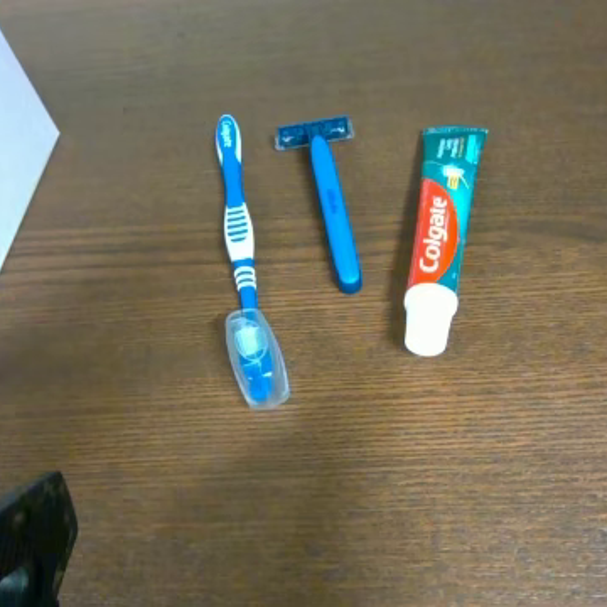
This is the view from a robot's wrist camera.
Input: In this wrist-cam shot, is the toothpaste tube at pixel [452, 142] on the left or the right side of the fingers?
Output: right
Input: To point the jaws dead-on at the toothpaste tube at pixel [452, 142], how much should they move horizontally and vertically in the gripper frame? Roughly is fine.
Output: right: 2 inches / up: 1 inch
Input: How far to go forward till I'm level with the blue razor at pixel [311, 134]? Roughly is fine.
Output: 9 inches
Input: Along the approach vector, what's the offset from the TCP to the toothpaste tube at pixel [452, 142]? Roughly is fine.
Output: 9 inches
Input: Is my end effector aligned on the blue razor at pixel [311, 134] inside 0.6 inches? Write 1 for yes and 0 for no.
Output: 0
